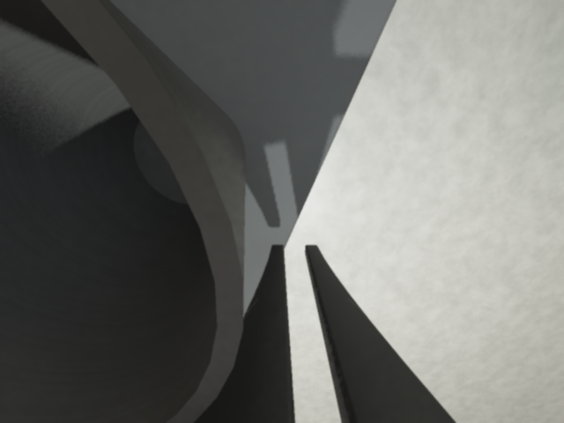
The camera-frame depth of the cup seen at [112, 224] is 8.5 cm.
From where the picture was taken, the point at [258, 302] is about 7.6 cm away.
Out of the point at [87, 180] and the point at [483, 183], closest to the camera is the point at [87, 180].
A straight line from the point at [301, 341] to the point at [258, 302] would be 114.7 cm long.
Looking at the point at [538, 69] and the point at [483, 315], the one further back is the point at [483, 315].
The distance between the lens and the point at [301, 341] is 105.5 cm.
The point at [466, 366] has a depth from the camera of 115.4 cm.
